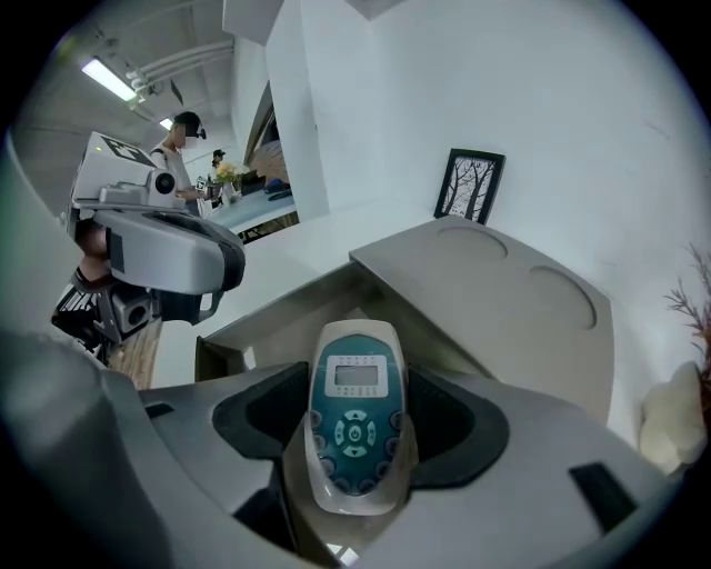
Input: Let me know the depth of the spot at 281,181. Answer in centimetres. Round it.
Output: 138
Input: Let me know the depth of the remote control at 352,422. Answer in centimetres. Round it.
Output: 7
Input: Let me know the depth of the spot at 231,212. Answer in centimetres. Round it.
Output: 84
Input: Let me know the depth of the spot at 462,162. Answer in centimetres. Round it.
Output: 26
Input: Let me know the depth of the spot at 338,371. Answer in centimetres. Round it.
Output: 9
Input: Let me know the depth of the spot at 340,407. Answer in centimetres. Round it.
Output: 8
